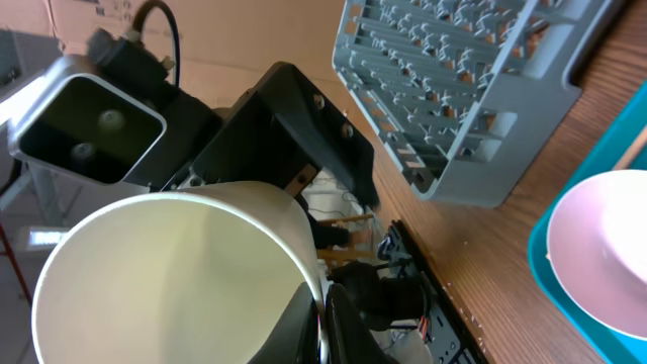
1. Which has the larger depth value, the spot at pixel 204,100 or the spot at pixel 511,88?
The spot at pixel 204,100
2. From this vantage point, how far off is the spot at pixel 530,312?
0.358 meters
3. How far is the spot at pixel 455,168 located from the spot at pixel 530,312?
0.180 meters
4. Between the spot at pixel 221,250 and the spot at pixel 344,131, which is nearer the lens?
The spot at pixel 221,250
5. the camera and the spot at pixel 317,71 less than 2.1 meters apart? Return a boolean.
True
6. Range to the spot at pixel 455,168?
0.354 meters
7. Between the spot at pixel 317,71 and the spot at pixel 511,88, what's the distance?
0.648 meters
